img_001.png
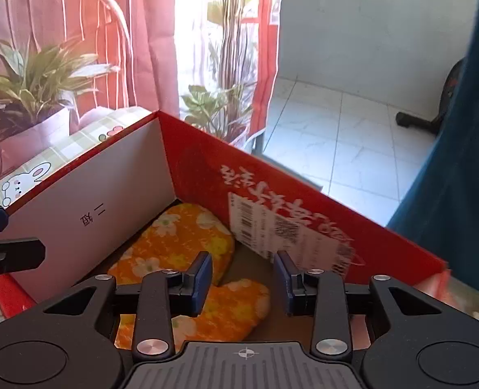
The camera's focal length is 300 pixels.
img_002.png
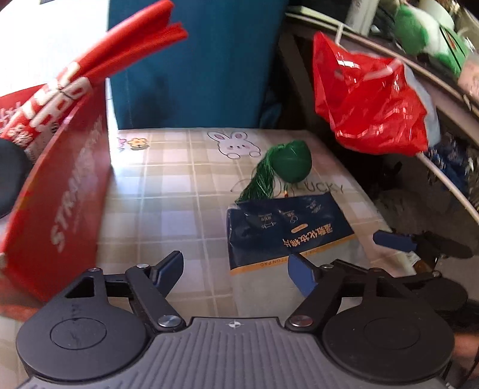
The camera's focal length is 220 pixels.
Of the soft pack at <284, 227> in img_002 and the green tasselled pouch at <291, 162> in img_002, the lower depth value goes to the soft pack.
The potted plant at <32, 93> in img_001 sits 39.9 centimeters from the camera.
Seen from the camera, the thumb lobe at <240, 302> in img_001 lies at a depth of 27.0 centimeters.
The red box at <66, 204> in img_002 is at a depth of 12.1 centimeters.
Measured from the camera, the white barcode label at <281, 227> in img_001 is 28.0 centimeters away.
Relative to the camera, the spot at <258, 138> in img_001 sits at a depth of 109.4 centimeters.
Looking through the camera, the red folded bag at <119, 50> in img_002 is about 15.6 centimeters away.
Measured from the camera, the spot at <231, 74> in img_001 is 79.1 centimeters away.
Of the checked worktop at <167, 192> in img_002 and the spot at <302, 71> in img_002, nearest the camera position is the checked worktop at <167, 192> in img_002.
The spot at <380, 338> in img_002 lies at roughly 4.4 centimeters from the camera.
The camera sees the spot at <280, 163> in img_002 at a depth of 30.5 centimeters.
